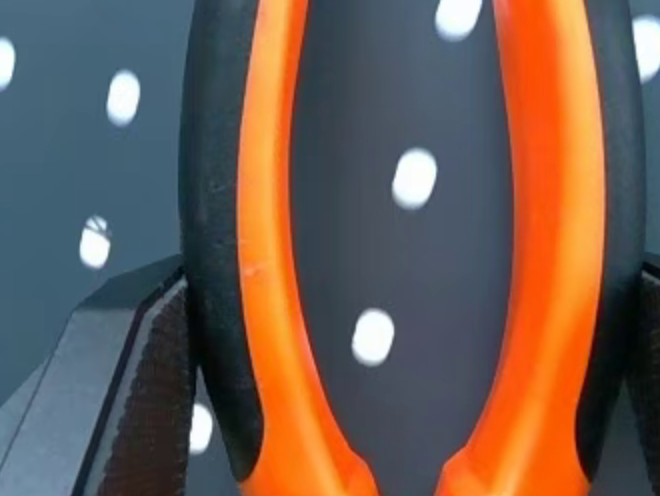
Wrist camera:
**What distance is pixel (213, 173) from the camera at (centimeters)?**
Approx. 8.5 cm

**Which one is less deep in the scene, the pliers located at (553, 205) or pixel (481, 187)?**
The pliers located at (553, 205)

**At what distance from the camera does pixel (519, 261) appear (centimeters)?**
Approx. 9.1 cm

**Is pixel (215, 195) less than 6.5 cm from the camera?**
No

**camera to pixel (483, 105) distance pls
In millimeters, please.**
Approx. 107 mm

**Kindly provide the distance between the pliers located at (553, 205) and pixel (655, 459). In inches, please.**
Approx. 1.2 in

